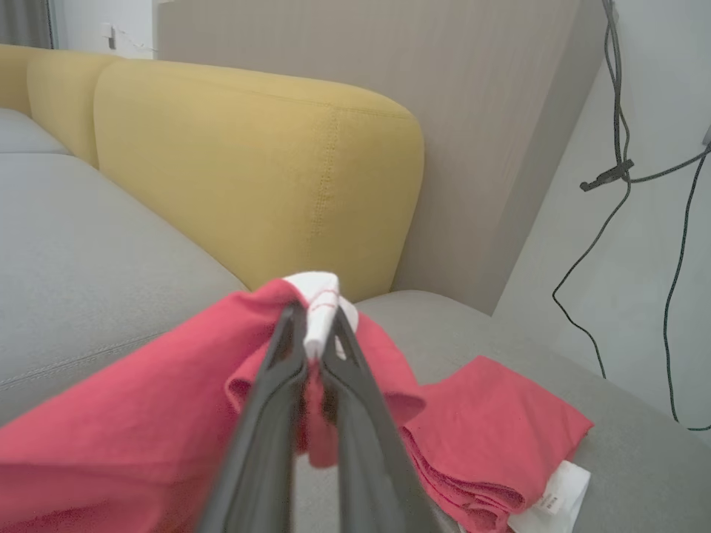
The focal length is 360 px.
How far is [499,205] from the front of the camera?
70.9cm

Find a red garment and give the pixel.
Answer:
(118, 437)

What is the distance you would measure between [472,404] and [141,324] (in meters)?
0.43

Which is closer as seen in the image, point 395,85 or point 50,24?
point 395,85

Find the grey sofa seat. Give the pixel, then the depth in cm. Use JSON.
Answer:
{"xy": [1, 252], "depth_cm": 49.9}

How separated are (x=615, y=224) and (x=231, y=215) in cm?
77.5

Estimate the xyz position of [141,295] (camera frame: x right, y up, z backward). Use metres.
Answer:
(-0.322, -0.044, -0.509)

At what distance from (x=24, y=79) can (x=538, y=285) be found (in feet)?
8.64

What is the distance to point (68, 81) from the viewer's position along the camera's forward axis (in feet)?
4.09

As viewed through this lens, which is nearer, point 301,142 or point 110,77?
point 301,142

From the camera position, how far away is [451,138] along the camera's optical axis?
29.11 inches

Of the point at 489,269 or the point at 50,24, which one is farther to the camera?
the point at 50,24

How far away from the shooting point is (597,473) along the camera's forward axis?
1.248ft

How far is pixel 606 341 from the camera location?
2.744ft

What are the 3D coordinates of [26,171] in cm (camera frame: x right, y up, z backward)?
(-88.6, 26.2, -86.9)

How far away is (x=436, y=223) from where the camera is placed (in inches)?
31.06

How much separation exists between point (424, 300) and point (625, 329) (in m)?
0.46

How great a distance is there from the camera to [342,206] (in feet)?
1.97

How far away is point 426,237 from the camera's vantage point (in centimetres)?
80.7
